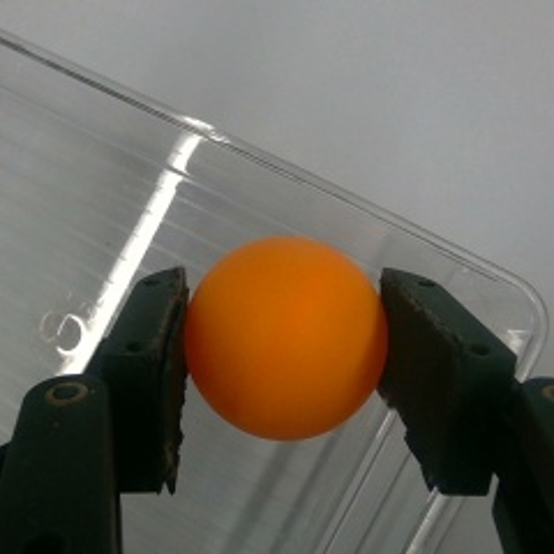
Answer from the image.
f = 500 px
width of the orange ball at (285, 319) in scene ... 34 millimetres.
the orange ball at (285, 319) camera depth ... 77 millimetres.
